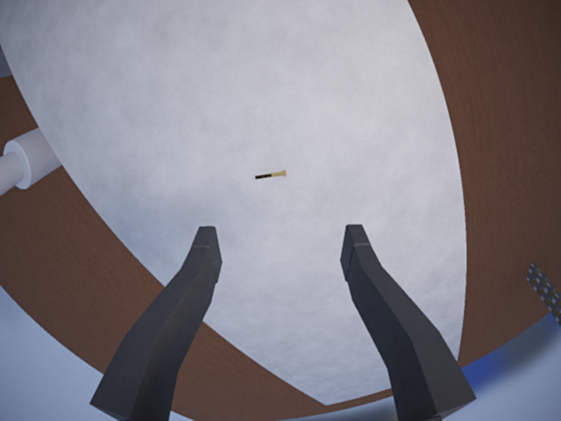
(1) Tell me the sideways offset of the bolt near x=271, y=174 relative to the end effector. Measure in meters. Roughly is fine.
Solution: Left 0.01 m.
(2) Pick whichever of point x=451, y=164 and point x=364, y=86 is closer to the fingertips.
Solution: Point x=364, y=86.
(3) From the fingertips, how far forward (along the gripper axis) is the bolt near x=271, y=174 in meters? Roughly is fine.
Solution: 0.17 m.
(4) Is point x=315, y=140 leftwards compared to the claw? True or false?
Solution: False.
